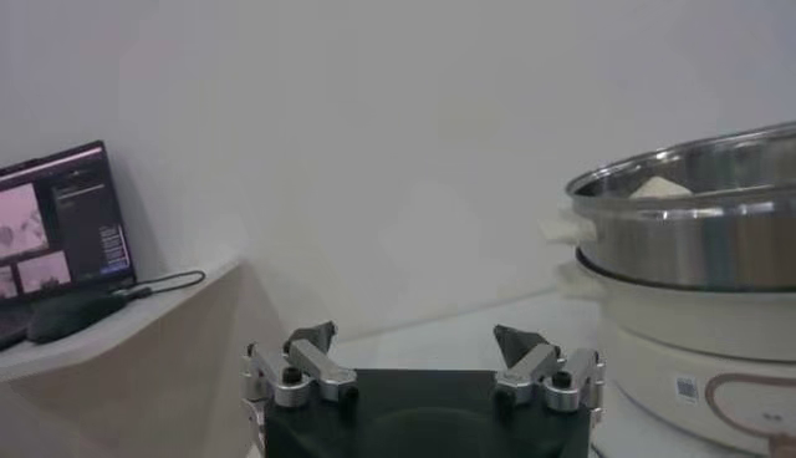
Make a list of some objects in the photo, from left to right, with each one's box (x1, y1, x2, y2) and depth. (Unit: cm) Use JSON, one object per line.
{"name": "black laptop", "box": [0, 141, 136, 348], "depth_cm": 72.3}
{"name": "black computer mouse", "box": [26, 291, 129, 344], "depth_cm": 48.8}
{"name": "white electric steamer pot", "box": [542, 123, 796, 457], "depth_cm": 31.0}
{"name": "white food piece", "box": [631, 175, 693, 199], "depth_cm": 44.4}

